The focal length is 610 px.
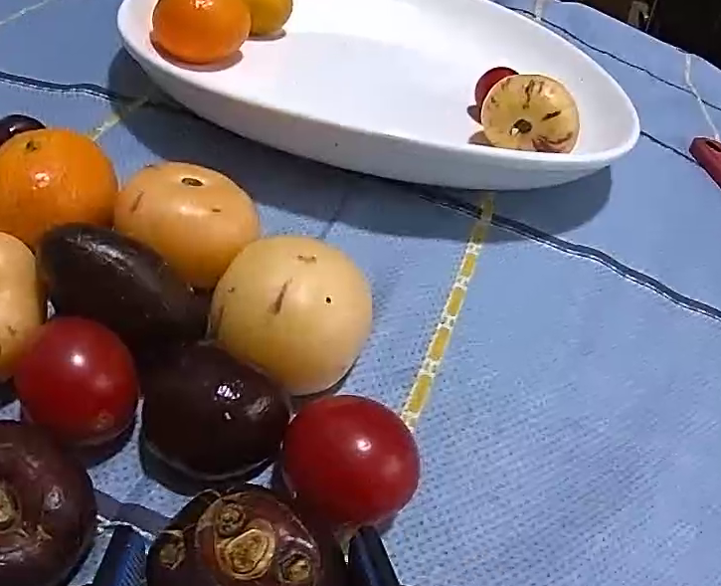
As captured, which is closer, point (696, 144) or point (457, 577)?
point (457, 577)

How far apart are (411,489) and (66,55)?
289mm

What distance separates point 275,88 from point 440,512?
20.7 cm

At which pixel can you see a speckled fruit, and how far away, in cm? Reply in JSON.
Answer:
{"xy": [531, 113], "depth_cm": 24.1}

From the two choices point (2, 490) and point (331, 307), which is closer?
point (2, 490)

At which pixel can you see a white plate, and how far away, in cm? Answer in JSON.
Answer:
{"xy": [375, 138], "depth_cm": 19.4}

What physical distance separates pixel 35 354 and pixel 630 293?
0.208 metres

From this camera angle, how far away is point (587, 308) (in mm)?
213

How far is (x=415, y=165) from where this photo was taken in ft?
0.672

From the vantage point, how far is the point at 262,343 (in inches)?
5.56

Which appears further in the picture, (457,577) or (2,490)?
(457,577)

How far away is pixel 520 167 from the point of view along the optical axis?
0.205 metres

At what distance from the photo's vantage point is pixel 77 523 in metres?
0.107

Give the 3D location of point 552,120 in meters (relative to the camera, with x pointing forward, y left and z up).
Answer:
(0.241, -0.081, 0.073)

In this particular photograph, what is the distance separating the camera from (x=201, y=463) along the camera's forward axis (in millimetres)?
127

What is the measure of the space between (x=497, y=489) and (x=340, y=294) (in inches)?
2.55

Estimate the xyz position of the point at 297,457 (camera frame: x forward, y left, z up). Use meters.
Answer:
(0.127, 0.013, -0.035)

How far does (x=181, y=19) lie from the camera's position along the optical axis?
0.812 ft

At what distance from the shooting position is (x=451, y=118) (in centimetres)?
28.3
